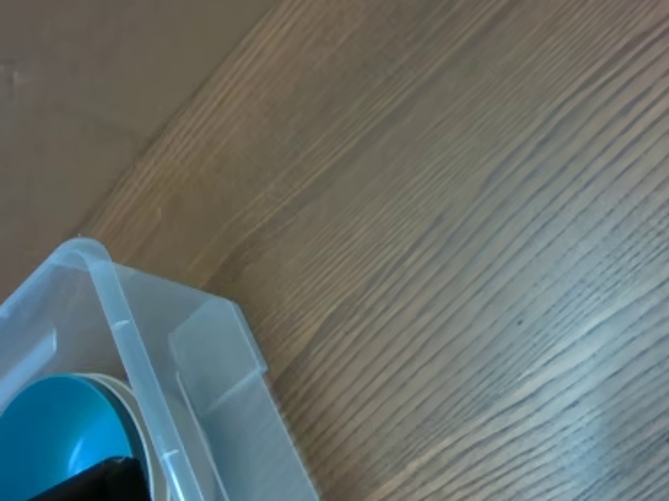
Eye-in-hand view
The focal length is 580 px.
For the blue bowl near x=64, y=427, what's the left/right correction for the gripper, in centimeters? 26.5 cm left
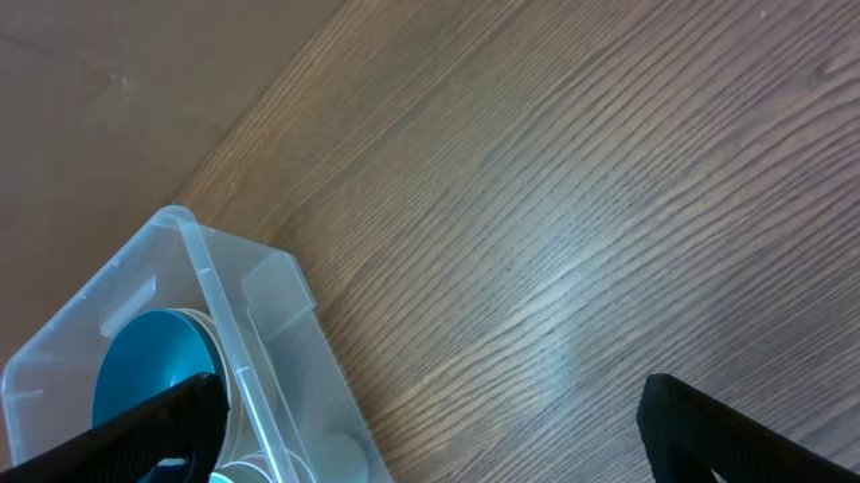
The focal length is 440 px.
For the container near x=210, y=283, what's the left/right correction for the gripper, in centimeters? 15.8 cm left
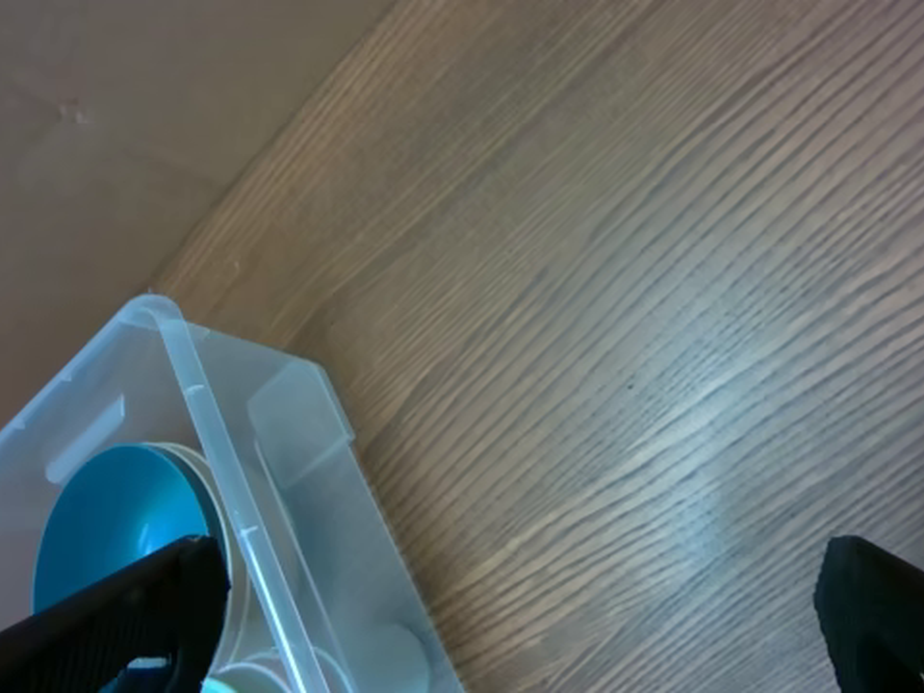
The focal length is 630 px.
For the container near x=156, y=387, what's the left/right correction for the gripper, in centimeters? 23.2 cm left
